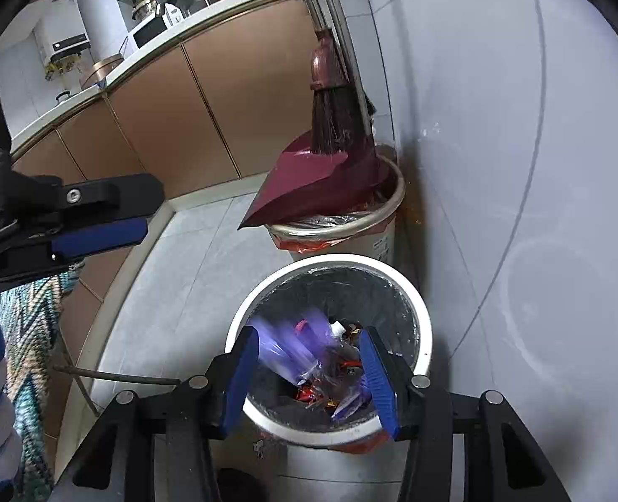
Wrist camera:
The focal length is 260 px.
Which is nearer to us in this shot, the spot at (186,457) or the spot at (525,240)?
the spot at (186,457)
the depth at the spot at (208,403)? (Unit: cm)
6.6cm
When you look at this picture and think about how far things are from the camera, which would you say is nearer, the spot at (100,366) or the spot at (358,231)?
the spot at (358,231)
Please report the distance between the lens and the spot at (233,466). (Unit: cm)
34.9cm
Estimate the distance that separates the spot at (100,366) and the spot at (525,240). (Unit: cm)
111.3cm
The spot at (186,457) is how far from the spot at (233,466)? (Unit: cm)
48.7cm
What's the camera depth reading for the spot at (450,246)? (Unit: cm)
30.4cm
